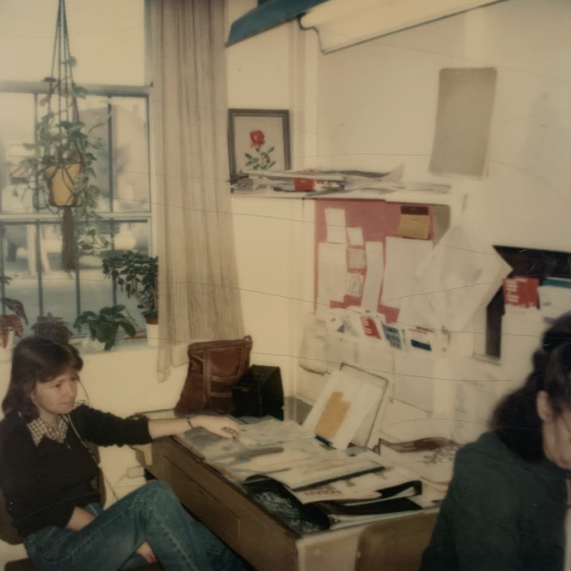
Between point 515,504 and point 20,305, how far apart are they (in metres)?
1.50

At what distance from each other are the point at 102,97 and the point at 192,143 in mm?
302

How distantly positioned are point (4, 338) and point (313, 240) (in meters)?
1.02

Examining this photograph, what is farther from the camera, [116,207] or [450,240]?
[116,207]

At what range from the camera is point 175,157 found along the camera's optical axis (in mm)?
2082

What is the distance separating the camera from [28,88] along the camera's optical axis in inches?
72.9

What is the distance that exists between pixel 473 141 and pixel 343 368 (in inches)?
33.8

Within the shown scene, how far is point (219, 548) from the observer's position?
6.82 feet

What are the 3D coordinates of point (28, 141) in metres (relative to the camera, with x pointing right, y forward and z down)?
(-0.75, 1.91, -0.42)

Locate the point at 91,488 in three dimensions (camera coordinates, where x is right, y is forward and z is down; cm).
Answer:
(-59, 201, 62)

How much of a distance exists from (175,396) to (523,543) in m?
1.31

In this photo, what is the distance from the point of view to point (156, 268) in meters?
2.19

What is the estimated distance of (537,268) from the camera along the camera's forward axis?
1427 millimetres

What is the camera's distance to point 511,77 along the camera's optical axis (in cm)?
143

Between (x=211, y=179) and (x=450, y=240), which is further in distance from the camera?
(x=211, y=179)

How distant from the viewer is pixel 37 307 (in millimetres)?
2041

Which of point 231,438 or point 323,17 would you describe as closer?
point 323,17

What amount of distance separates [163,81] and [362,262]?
0.84m

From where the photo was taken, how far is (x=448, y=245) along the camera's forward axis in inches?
65.8

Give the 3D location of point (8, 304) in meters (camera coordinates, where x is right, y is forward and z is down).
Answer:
(-0.85, 2.01, 0.06)

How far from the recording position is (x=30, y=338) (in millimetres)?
2020
